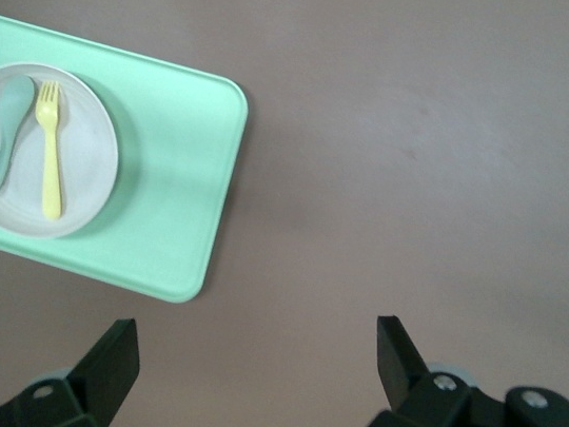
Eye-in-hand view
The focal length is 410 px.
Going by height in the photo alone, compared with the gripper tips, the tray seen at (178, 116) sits higher.
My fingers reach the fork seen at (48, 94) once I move 25 centimeters left, 12 centimeters up and 31 centimeters forward.
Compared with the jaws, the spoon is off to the left.
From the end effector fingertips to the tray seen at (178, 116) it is 34 centimeters.
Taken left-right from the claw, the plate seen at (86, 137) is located 21 centimeters left.
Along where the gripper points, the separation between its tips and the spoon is 30 centimeters.
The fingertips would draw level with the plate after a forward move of 32 centimeters.
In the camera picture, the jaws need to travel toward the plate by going up.
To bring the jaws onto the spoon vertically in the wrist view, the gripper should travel 11 centimeters up.
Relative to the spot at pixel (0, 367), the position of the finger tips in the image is higher.
